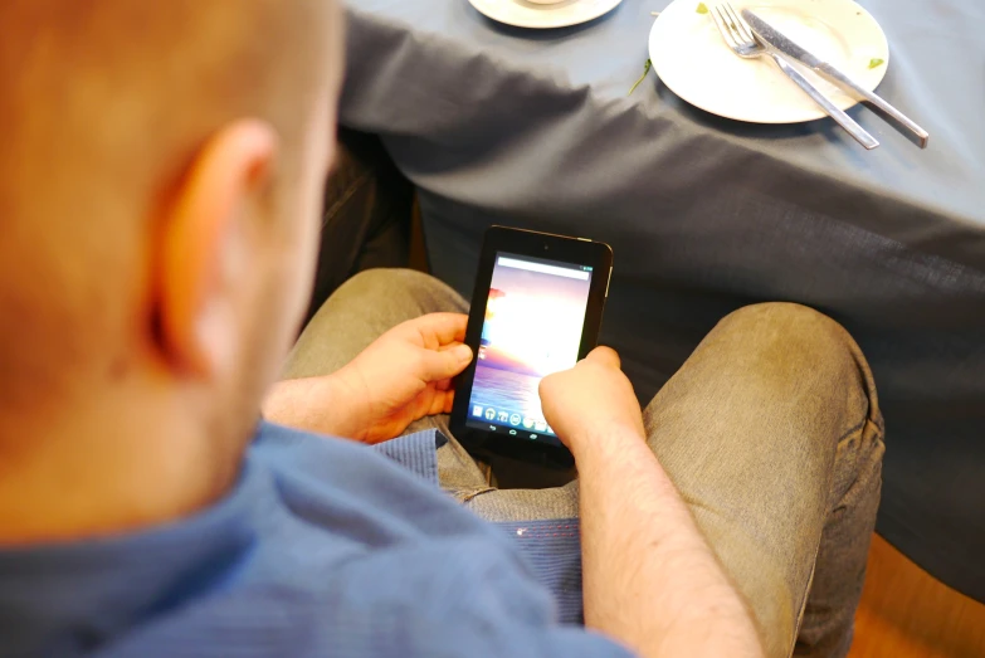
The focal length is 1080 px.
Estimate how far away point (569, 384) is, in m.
0.891
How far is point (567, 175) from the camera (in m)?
0.936
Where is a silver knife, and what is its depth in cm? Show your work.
Pixel: (827, 71)
Edges: (742, 15), (929, 137)
Span in pixels = sqrt((929 - 742)^2 + (137 - 15)^2) = 223 px
Physical span: about 17.4 cm
Depth = focal length * physical span / span in pixels = 1080 * 17.4 / 223 = 84.3 cm
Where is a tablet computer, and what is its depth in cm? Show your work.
Pixel: (526, 337)
Edges: (493, 451), (556, 237)
Span in pixels = sqrt((556 - 493)^2 + (451 - 237)^2) = 223 px
Physical span: about 20.2 cm
Depth = focal length * physical span / span in pixels = 1080 * 20.2 / 223 = 97.8 cm
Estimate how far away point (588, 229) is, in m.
0.990
